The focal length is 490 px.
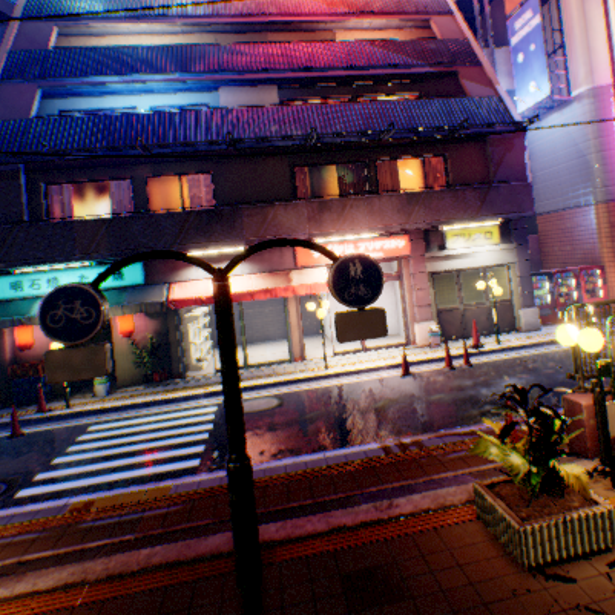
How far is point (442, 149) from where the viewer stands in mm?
17263

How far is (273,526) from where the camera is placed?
6.36 metres

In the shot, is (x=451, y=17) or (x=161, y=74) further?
(x=451, y=17)

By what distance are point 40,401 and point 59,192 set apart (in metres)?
6.61

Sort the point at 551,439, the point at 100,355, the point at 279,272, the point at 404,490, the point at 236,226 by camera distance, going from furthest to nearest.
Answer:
1. the point at 279,272
2. the point at 236,226
3. the point at 404,490
4. the point at 551,439
5. the point at 100,355

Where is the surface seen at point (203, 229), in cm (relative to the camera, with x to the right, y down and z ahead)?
(-321, -252, 1547)

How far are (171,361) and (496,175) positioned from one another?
42.4ft

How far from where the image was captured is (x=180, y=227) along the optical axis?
50.6 ft

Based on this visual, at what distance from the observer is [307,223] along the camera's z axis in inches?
620

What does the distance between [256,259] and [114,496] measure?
31.1ft

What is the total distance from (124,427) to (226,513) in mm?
6738

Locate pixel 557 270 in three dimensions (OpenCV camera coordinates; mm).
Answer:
(9705, -1458, 18192)

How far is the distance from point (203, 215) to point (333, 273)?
452 inches

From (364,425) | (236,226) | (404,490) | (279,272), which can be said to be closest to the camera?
(404,490)

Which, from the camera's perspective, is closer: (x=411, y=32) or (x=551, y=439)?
(x=551, y=439)

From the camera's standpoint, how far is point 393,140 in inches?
635

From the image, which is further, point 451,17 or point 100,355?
point 451,17

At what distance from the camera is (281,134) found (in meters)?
15.7

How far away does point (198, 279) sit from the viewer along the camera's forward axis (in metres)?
16.8

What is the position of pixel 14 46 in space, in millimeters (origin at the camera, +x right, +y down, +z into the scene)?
(-10505, -9464, 17598)

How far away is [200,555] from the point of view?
602 centimetres

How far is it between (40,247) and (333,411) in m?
9.95

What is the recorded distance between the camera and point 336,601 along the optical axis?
4963mm
